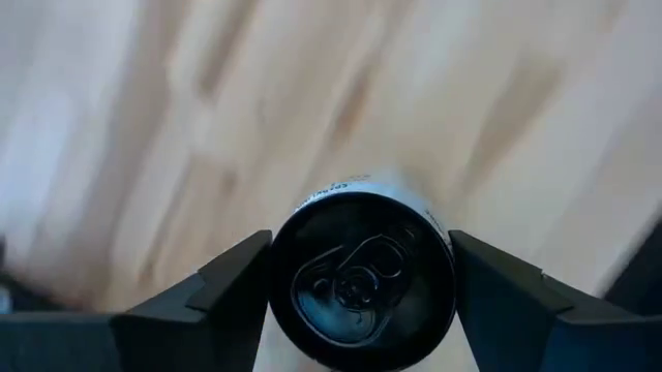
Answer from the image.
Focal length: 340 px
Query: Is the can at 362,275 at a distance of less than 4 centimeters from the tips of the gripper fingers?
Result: Yes
